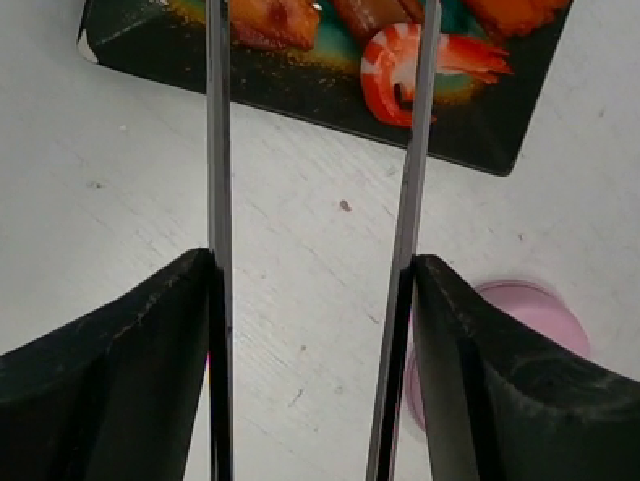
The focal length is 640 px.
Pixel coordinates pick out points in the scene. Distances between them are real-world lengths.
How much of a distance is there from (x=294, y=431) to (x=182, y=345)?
0.252 metres

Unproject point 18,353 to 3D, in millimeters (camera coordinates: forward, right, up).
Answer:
(91, -42, -16)

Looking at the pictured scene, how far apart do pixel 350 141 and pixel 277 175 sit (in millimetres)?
40

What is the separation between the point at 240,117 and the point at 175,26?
0.179ft

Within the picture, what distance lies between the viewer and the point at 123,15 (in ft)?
0.818

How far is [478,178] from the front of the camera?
1.111 ft

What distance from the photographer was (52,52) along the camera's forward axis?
269 mm

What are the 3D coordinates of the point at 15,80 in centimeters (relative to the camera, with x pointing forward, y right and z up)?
(26.9, -13.0, 6.9)

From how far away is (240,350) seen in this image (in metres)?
0.336

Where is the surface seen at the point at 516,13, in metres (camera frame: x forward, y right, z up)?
(0.269, 0.086, 0.099)

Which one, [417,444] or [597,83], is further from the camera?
[417,444]

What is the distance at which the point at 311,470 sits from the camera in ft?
1.220

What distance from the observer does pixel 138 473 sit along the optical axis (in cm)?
9.8

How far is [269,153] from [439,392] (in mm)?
215

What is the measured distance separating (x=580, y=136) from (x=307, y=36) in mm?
172

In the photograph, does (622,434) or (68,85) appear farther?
(68,85)

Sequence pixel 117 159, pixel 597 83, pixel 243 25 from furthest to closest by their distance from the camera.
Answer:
pixel 597 83 → pixel 117 159 → pixel 243 25

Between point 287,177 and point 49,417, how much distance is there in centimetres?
24.9

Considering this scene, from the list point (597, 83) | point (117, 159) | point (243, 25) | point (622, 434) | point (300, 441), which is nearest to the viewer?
point (622, 434)

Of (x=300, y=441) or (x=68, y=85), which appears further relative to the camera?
(x=300, y=441)

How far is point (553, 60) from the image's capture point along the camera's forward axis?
32.7 centimetres

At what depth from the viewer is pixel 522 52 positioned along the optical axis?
0.958 ft

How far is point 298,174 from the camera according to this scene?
31.3cm
